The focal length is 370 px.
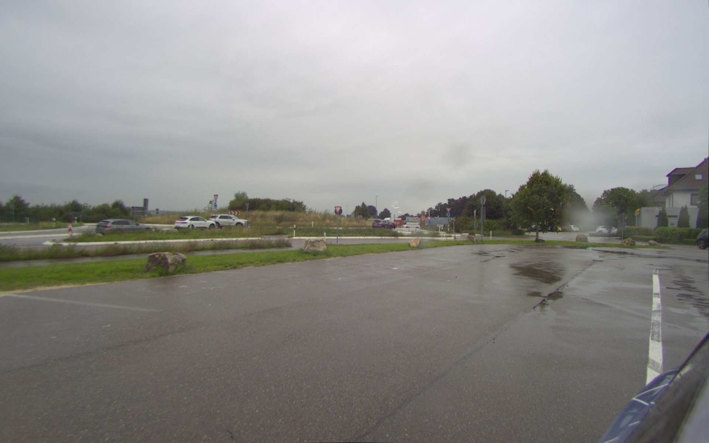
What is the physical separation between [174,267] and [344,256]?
541cm

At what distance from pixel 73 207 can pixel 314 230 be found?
65481mm

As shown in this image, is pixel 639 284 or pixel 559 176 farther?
pixel 559 176

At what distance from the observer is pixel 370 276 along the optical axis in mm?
8541

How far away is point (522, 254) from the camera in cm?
1467

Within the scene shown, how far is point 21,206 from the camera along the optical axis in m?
71.7

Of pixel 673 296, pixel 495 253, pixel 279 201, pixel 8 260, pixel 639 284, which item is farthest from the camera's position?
pixel 279 201

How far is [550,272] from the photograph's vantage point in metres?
9.84

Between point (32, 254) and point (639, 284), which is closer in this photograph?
point (639, 284)

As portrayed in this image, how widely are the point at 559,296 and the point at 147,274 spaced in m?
28.1

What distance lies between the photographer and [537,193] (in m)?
27.9

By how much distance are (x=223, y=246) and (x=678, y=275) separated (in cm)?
2232

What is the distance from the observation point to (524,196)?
29003 mm

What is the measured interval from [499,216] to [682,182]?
80.2 ft

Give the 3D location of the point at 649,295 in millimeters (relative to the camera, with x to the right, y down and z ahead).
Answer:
(5802, 1456, 7087)

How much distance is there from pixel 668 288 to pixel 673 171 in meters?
63.9

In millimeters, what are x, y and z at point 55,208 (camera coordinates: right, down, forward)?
(-61985, -1723, 77168)

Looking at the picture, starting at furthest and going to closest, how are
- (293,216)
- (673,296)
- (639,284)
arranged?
(293,216), (639,284), (673,296)

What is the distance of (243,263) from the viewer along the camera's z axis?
10.2 meters

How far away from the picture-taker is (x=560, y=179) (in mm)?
27692

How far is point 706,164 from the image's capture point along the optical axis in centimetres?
5195

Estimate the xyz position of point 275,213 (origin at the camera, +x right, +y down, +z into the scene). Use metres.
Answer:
(-12.59, -0.66, 61.85)

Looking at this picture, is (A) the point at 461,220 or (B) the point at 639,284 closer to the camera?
(B) the point at 639,284
